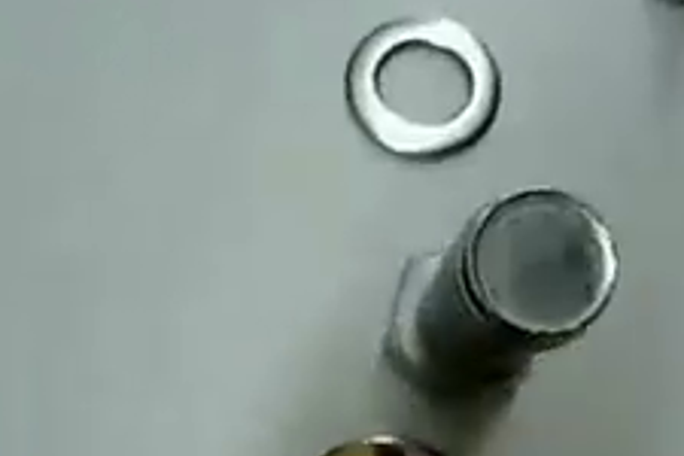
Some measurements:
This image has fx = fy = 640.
Compared with the small steel washer, the short metal cylinder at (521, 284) sits to the right in the photo.
For the small steel washer versus the short metal cylinder in the camera frame, the vertical direction is up.
the depth move for the short metal cylinder to reach the small steel washer, relative to the camera, is farther
